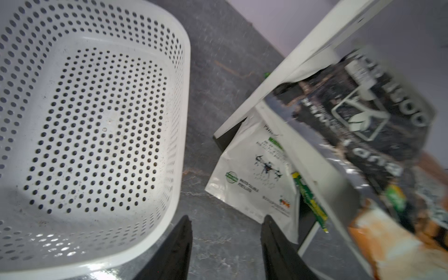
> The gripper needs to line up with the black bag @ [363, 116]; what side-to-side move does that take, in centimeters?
right: 16.8
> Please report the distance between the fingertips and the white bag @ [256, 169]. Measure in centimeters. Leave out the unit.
23.4
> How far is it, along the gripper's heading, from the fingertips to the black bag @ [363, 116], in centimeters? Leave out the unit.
12.2
